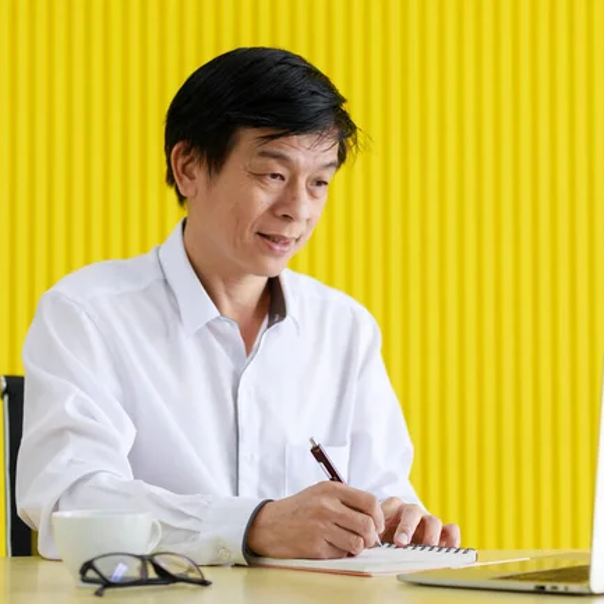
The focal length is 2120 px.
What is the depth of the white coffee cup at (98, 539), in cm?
186.0
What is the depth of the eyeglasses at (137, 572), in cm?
185.0
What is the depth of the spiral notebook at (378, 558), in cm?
203.1
